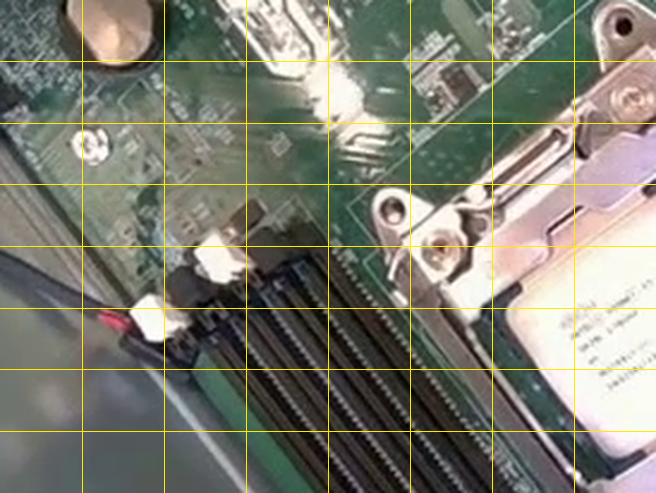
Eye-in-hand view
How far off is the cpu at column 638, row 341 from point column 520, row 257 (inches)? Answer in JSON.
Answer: {"value_in": 1.1}
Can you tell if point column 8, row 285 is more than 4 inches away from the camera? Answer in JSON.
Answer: {"value": true}
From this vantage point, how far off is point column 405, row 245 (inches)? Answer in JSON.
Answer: {"value_in": 7.6}
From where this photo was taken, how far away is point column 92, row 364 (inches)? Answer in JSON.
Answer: {"value_in": 8.1}
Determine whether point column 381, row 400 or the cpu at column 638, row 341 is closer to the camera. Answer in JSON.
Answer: {"value": "cpu at column 638, row 341"}
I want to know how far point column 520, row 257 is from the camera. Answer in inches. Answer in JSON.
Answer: {"value_in": 7.1}
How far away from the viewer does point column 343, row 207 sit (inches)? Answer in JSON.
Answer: {"value_in": 7.9}
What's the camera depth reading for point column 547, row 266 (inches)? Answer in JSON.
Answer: {"value_in": 7.0}
